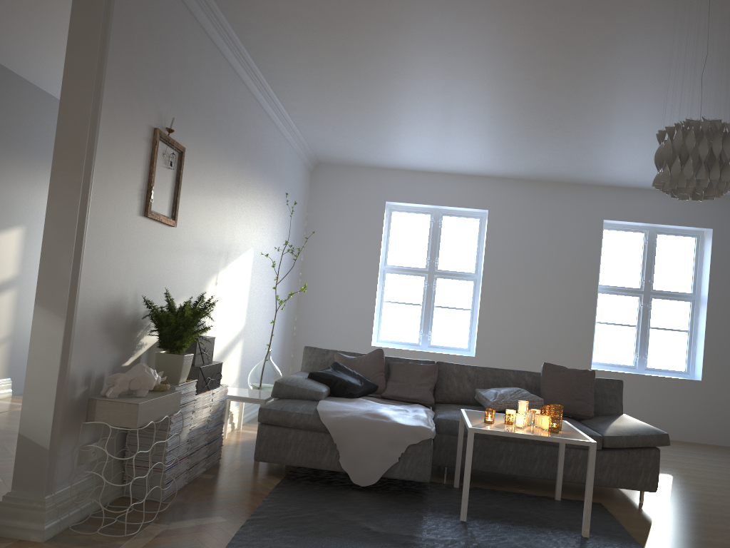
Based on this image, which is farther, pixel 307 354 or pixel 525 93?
pixel 307 354

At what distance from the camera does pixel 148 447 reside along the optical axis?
3242 millimetres

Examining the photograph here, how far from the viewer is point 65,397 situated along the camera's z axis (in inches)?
106

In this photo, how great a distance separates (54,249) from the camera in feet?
8.79

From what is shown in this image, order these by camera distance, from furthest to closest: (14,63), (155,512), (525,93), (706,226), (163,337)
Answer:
(706,226) → (14,63) → (525,93) → (163,337) → (155,512)

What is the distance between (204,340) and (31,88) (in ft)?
11.8

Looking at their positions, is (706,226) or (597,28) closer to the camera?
(597,28)

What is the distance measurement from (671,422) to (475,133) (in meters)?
4.00

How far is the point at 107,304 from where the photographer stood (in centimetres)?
299

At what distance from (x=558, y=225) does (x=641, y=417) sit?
2.35m

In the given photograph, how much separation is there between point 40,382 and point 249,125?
2877 mm

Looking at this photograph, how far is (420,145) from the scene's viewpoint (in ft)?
20.8

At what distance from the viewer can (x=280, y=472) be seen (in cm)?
403

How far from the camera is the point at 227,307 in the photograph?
485 centimetres

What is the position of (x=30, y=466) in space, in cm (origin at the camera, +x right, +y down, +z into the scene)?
(-140, 76, 264)

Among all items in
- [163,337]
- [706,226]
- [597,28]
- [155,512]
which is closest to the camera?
[155,512]

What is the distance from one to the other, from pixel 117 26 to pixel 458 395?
3.47 meters

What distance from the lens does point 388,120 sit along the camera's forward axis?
5.62 metres

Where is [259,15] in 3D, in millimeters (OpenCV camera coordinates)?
(-641, -1625, 3827)

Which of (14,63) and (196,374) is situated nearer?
(196,374)

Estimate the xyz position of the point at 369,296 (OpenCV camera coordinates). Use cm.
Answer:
(5, 15, 744)

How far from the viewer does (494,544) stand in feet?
10.1

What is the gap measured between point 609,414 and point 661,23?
9.28 ft
